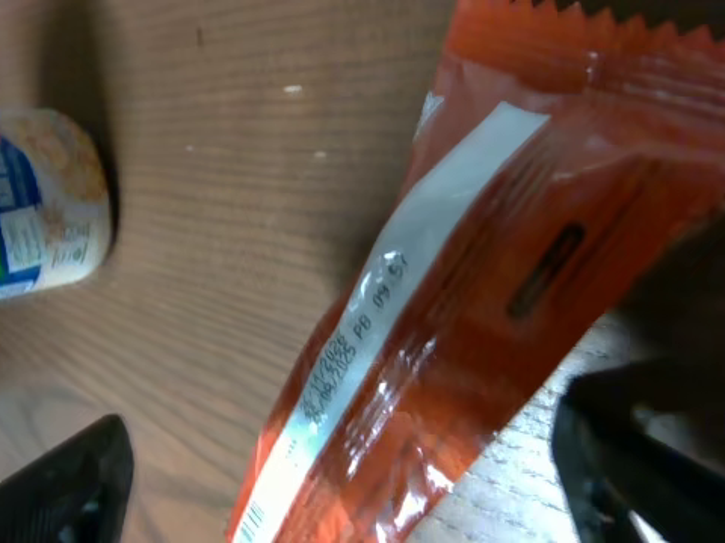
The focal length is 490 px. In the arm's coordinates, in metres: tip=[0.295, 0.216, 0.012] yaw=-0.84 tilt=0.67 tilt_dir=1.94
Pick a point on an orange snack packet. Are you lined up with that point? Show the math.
Orange snack packet: pixel (606, 127)
Spot straight below the gripper: (334, 449)
Error right in the image ≈ 0.039 m
Error up in the image ≈ 0.059 m
Image right, in the arm's axes = (cos(yaw), sin(yaw)) = (cos(-0.84), sin(-0.84)) = (0.667, -0.745)
Image up, in the arm's axes = (-sin(yaw), cos(yaw)) = (0.745, 0.667)
Move = error right × image right + error up × image up = 0.039 × (0.667, -0.745) + 0.059 × (0.745, 0.667) = (0.070, 0.010) m
New position = tip + move = (0.295, 0.216) + (0.070, 0.010) = (0.365, 0.226) m
Length of the move = √(0.070² + 0.010²) = 0.071 m
Lined up (within 0.02 m)? 0.071 ≥ 0.02, so no
